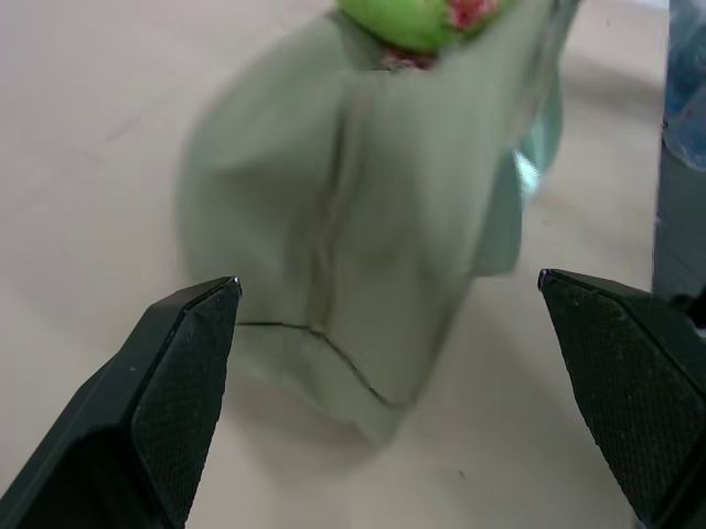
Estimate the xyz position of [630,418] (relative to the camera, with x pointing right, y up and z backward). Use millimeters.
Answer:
(44, -25, -70)

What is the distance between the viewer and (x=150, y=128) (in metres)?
0.33

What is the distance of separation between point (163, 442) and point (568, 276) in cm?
8.1

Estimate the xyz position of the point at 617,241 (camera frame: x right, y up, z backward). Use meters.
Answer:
(0.183, 0.014, -0.305)

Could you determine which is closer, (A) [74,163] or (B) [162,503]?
(B) [162,503]

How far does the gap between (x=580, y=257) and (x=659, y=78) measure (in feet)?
0.97

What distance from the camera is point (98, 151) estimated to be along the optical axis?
1.015 ft

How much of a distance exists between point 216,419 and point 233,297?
0.03m

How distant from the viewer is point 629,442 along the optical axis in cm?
7.1

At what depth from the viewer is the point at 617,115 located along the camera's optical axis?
402mm

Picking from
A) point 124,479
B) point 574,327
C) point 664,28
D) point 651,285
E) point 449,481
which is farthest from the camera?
point 664,28

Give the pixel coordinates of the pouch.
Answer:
(364, 241)

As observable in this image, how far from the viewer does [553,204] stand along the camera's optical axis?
0.32m

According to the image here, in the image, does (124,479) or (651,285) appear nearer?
(124,479)

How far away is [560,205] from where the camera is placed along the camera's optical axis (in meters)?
0.32

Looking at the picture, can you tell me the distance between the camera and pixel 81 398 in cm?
6.0

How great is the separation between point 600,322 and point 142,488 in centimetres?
7.9

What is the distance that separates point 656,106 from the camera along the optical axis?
0.42 metres
